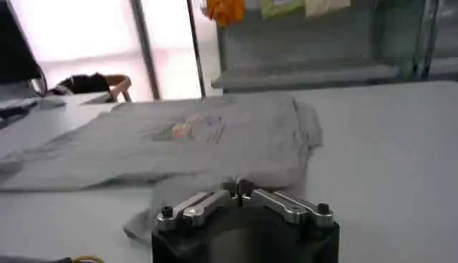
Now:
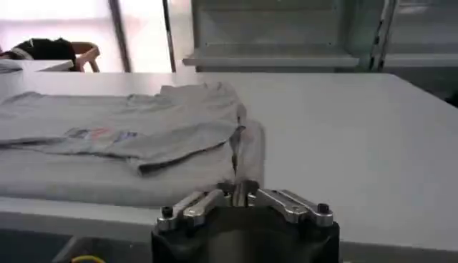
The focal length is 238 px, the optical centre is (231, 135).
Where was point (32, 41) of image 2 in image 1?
[72, 77]
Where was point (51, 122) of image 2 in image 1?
[96, 155]
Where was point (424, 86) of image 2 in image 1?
out of view
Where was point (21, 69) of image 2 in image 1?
[65, 104]
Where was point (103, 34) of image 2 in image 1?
[134, 66]
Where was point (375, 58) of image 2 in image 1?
[418, 66]
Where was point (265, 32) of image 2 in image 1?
[291, 50]
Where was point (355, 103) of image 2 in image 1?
[421, 117]
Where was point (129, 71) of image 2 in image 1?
[158, 98]
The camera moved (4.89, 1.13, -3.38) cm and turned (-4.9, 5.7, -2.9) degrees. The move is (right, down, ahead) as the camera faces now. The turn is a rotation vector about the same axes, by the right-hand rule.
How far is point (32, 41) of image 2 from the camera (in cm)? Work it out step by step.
In image 1: (72, 77)
Lens distortion: small
Without the rotation = (72, 77) rotated by (4.9, -5.7, 2.9) degrees = (34, 40)
Shift in x = 34 - 32 = 2 px, too small to triangulate
Estimated depth ≈ 169.5 cm
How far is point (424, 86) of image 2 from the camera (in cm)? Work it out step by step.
In image 1: out of view, so can't triangulate
Estimated depth ≈ 149.3 cm
